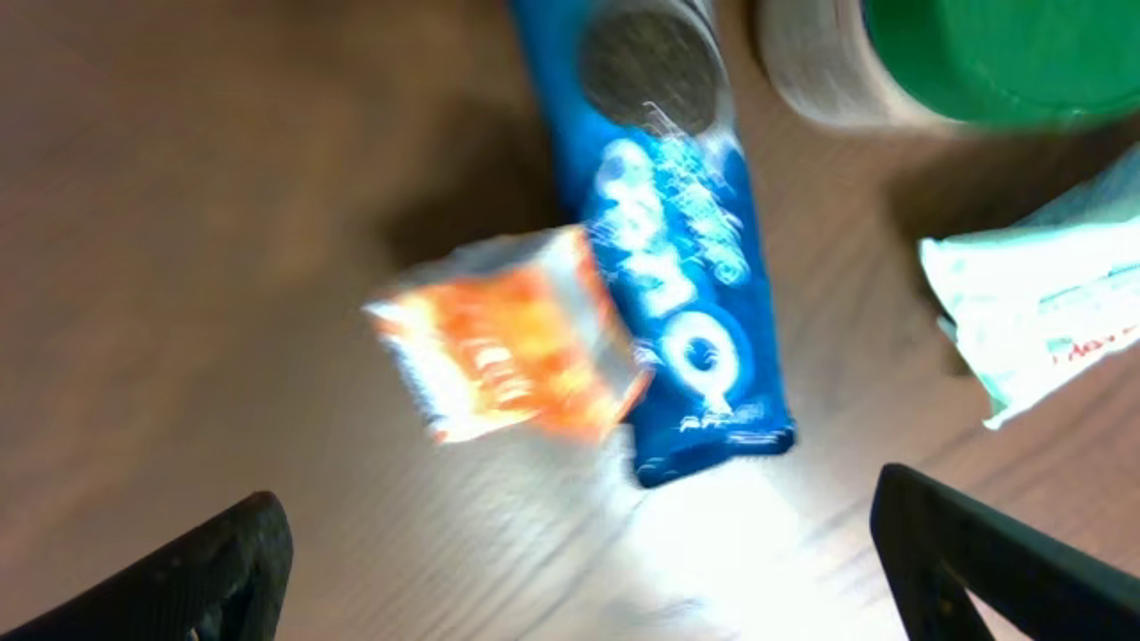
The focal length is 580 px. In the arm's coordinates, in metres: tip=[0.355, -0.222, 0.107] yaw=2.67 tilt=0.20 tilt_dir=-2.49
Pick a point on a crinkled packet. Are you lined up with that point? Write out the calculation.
Crinkled packet: at (496, 323)
Spot straight below the gripper: (541, 365)
Error right in the picture ≈ -0.013 m
Error up in the picture ≈ 0.014 m
Picture right, in the arm's axes = (cos(yaw), sin(yaw)) = (cos(2.67), sin(2.67)) = (-0.891, 0.454)
Picture up, in the arm's axes = (-sin(yaw), cos(yaw)) = (-0.454, -0.891)
Move = error right * picture right + error up * picture up = -0.013 * (-0.891, 0.454) + 0.014 * (-0.454, -0.891) = (0.005, -0.018) m
Goal = tip + move = (0.355, -0.222) + (0.005, -0.018) = (0.360, -0.240) m
Length of the move = sqrt(0.005^2 + (-0.018)^2) = 0.019 m
Lined up (within 0.02 m)? 0.019 < 0.02, so yes
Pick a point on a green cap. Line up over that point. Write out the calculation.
Green cap: at (1007, 63)
Spot straight below the gripper: (541, 365)
Error right in the picture ≈ 0.098 m
Error up in the picture ≈ 0.081 m
Picture right, in the arm's axes = (cos(yaw), sin(yaw)) = (cos(2.67), sin(2.67)) = (-0.891, 0.454)
Picture up, in the arm's axes = (-sin(yaw), cos(yaw)) = (-0.454, -0.891)
Move = error right * picture right + error up * picture up = 0.098 * (-0.891, 0.454) + 0.081 * (-0.454, -0.891) = (-0.124, -0.028) m
Goal = tip + move = (0.355, -0.222) + (-0.124, -0.028) = (0.231, -0.250) m
Length of the move = sqrt((-0.124)^2 + (-0.028)^2) = 0.127 m
Lined up before moving (within 0.02 m)? 0.127 >= 0.02, so no
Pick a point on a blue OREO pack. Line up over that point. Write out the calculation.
Blue OREO pack: at (624, 56)
Spot straight below the gripper: (541, 365)
Error right in the picture ≈ 0.026 m
Error up in the picture ≈ 0.091 m
Picture right, in the arm's axes = (cos(yaw), sin(yaw)) = (cos(2.67), sin(2.67)) = (-0.891, 0.454)
Picture up, in the arm's axes = (-sin(yaw), cos(yaw)) = (-0.454, -0.891)
Move = error right * picture right + error up * picture up = 0.026 * (-0.891, 0.454) + 0.091 * (-0.454, -0.891) = (-0.064, -0.069) m
Goal = tip + move = (0.355, -0.222) + (-0.064, -0.069) = (0.291, -0.291) m
Length of the move = sqrt((-0.064)^2 + (-0.069)^2) = 0.094 m
Lined up before moving (within 0.02 m)? 0.094 >= 0.02, so no
